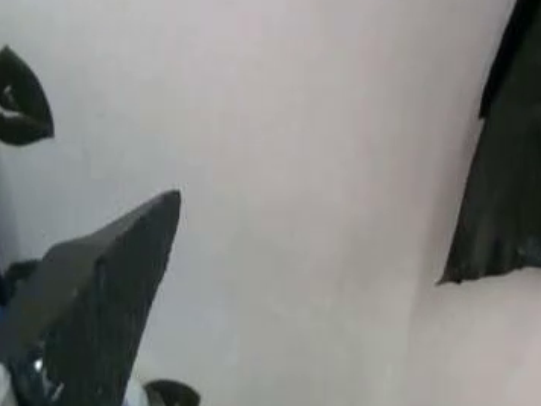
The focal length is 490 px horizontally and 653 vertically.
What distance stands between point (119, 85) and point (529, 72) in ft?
1.067

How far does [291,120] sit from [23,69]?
22.6 cm

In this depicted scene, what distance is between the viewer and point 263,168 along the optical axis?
0.448 meters

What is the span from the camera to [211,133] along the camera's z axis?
44.1cm

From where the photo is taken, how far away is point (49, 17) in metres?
0.420

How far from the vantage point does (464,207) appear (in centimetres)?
34.9

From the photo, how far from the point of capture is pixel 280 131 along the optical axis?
0.432 m

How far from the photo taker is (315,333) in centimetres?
51.6

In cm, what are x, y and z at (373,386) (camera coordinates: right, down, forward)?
(11.6, 15.5, 53.8)

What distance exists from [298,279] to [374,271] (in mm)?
76

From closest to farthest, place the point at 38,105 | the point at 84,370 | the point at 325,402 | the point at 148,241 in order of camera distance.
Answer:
the point at 84,370
the point at 148,241
the point at 38,105
the point at 325,402

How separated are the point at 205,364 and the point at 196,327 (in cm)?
4.1

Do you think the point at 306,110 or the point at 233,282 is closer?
the point at 306,110

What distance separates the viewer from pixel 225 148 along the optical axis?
1.459ft

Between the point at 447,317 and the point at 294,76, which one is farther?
the point at 447,317

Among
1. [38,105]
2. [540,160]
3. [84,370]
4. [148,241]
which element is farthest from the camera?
[38,105]

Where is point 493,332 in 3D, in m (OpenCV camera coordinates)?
(0.234, 0.102, 0.489)

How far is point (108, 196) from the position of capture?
1.576 feet

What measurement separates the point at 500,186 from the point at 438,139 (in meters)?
0.072

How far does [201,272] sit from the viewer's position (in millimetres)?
504

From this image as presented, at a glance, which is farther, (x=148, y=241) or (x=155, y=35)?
(x=155, y=35)

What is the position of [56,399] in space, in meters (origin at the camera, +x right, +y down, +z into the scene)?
(-0.033, 0.023, 0.082)

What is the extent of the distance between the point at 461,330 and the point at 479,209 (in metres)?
0.171
